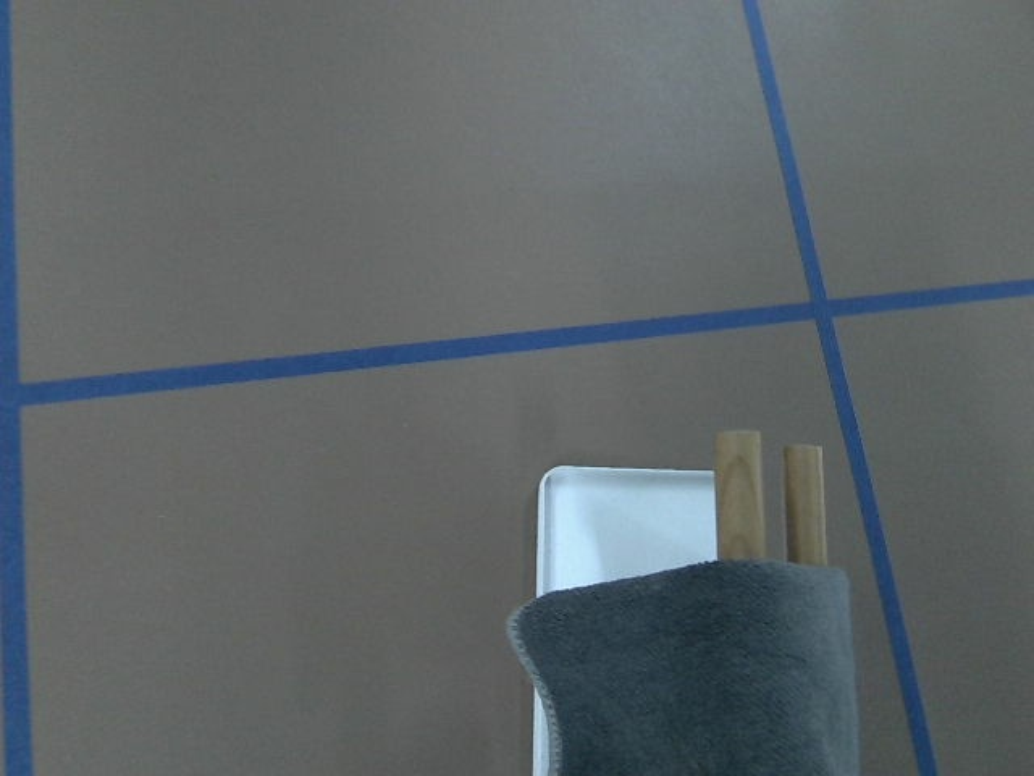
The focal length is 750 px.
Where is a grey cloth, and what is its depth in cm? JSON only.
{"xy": [708, 670], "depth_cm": 22.9}
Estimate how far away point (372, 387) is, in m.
0.358
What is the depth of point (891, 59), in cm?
45.9
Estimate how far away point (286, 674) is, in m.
0.326
